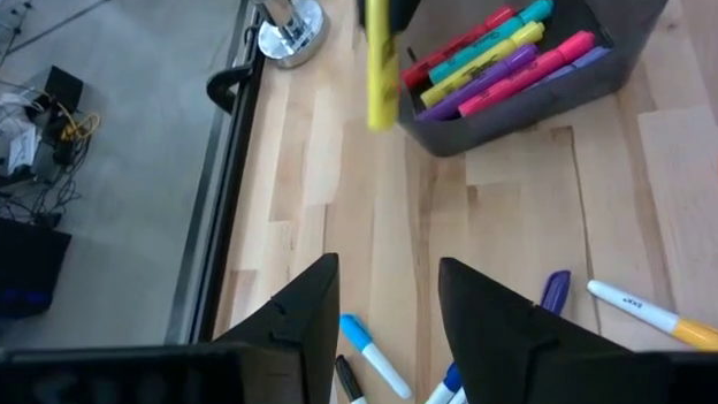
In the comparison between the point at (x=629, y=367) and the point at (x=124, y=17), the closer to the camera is the point at (x=629, y=367).
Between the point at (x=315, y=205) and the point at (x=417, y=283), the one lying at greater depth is the point at (x=315, y=205).
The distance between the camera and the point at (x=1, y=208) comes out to 249 centimeters.
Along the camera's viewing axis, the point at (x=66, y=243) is 210 centimeters out.
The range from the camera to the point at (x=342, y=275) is 35 centimeters.
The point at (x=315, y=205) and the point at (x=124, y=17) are 331 centimeters apart.
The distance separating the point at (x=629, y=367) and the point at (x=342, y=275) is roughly 32 centimeters.
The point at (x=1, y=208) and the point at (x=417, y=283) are 328 centimeters apart.
